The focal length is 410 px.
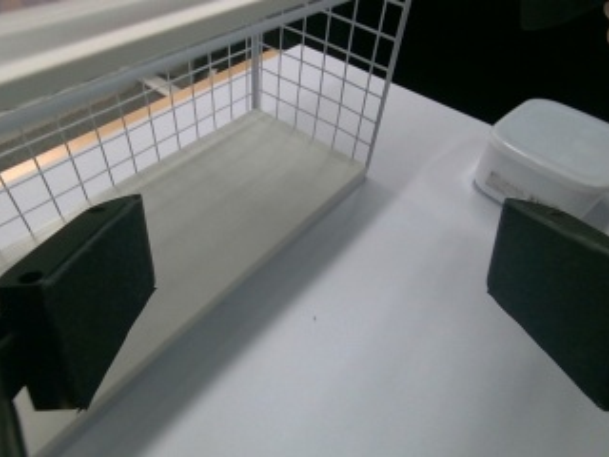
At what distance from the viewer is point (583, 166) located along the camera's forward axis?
362 millimetres

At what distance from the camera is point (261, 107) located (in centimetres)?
49.9

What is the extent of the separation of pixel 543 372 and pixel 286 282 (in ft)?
0.647

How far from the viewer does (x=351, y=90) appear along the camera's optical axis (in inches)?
21.39

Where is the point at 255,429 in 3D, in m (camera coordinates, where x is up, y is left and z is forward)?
(-0.123, 0.030, 0.252)

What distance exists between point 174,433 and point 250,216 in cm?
17.5

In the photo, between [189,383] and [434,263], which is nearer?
[189,383]

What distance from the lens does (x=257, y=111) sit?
46.8 cm

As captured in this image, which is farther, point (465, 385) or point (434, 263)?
point (434, 263)

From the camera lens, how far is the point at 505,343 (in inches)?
12.26

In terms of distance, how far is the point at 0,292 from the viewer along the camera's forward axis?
6.3cm

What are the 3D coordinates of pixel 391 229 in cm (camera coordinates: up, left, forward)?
(-0.1, -7.9, 38.1)

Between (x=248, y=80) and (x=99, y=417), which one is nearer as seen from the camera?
(x=99, y=417)

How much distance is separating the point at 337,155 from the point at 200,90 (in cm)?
20.5

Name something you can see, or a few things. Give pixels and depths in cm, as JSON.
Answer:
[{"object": "small tub", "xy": [556, 151], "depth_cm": 37.3}]

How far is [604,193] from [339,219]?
0.740 ft

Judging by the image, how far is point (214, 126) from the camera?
17.45 inches

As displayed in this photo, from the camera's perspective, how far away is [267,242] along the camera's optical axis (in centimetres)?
33.5
